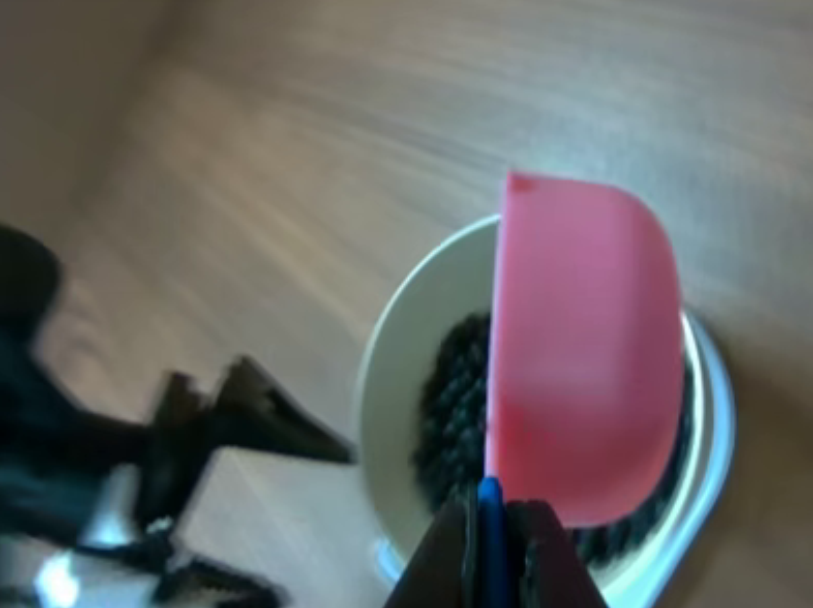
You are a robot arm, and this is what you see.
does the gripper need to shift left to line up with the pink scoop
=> no
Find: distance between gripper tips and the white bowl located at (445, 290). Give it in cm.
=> 24.3 cm
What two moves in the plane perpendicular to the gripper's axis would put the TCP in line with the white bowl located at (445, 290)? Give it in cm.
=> 2.9 cm left, then 7.0 cm down
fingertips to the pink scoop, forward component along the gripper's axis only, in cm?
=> 4.1 cm
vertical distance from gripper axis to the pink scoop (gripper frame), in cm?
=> 1.7 cm up
